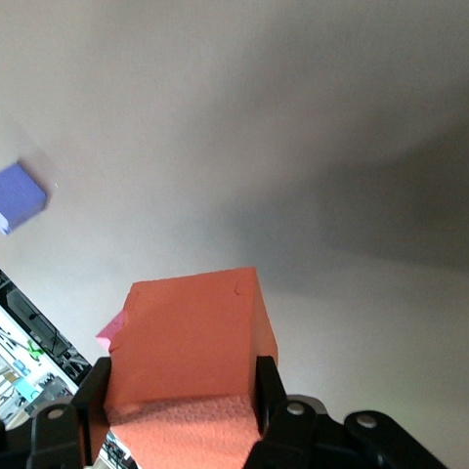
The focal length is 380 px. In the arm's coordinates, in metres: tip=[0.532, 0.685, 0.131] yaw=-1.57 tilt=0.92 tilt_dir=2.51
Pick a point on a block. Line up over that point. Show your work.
Block: at (189, 342)
Where the gripper would land: (186, 373)
Offset right in the image: about 0.001 m
Offset up in the image: about 0.028 m
Image right, in the arm's axes = (cos(yaw), sin(yaw)) = (cos(-1.57), sin(-1.57)) = (0.001, -1.000)
Image up, in the arm's axes = (-sin(yaw), cos(yaw)) = (1.000, 0.001)
Move = offset right * image right + offset up * image up = 0.001 * (0.001, -1.000) + 0.028 * (1.000, 0.001) = (0.028, -0.001) m
New position = tip + move = (0.532, 0.685) + (0.028, -0.001) = (0.560, 0.684) m
Distance to move = sqrt(0.028^2 + (-0.001)^2) = 0.028 m
Lined up to begin with (within 0.02 m)? 0.028 >= 0.02, so no
